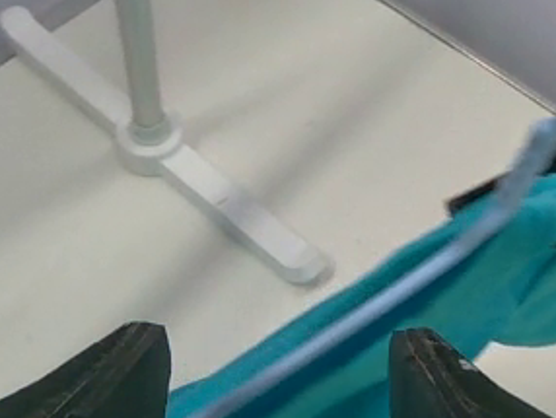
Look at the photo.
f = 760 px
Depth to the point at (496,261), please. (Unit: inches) around 7.4 inches
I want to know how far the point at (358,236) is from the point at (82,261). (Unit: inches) around 8.8 inches
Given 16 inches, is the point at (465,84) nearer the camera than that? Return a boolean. false
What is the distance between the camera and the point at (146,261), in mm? around 602 millimetres
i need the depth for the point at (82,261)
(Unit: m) around 0.597 metres
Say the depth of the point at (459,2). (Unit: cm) around 79.4 centimetres
